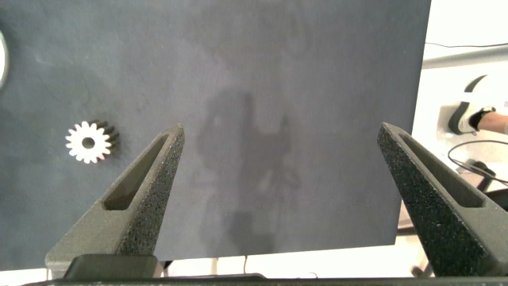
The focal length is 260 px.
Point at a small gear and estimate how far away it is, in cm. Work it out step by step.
Pixel: (92, 138)
Edge pixels: (90, 121), (94, 162)
Size in pixels = sqrt((94 - 90)^2 + (162 - 121)^2) = 41 px
Physical size ≈ 5.0 cm
Distance = focal length * physical size / size in pixels = 260 * 5.0 / 41 = 31.7 cm
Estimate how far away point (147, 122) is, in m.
0.339
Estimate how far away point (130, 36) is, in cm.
31.5
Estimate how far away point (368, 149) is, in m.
0.389
